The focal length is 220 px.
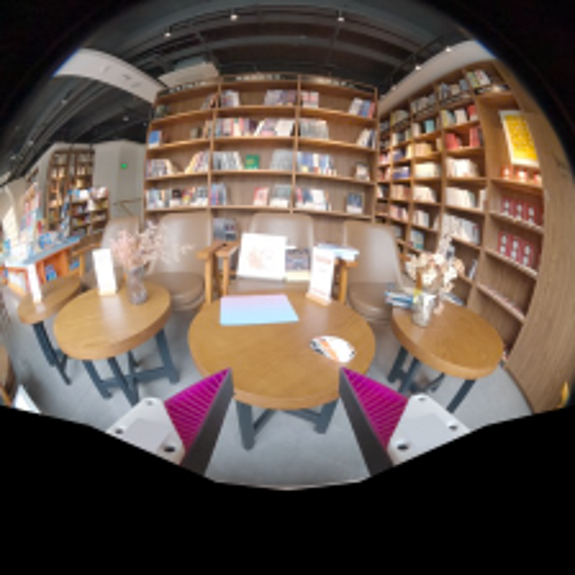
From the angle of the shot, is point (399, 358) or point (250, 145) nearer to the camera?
point (399, 358)

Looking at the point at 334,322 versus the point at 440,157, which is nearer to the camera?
the point at 334,322

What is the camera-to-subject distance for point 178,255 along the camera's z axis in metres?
1.392

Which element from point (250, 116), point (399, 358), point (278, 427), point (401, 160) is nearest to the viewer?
point (278, 427)

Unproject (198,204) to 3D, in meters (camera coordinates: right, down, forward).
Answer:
(-0.945, -0.879, 2.157)

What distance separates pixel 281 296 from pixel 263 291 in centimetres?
8.5

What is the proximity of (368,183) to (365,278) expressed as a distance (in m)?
1.222

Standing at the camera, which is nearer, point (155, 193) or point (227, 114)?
point (227, 114)

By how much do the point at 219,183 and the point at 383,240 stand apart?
1844 mm

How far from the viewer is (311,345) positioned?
0.603 meters

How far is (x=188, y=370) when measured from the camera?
1119 mm

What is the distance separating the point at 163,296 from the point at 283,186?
1712 mm

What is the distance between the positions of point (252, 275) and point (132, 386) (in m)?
0.943

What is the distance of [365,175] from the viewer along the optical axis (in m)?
2.069

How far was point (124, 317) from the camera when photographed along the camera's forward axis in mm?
633

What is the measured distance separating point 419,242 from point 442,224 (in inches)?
29.78

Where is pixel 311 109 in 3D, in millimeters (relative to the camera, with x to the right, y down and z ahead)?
(241, -1757, 1694)

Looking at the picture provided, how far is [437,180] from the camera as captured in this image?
85.03 inches

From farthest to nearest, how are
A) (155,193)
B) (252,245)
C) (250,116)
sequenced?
(155,193), (250,116), (252,245)

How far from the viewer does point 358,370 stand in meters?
0.530

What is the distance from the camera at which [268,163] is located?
2222mm

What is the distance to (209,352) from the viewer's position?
0.555 meters

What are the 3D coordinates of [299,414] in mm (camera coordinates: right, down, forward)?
(50, 562, 874)
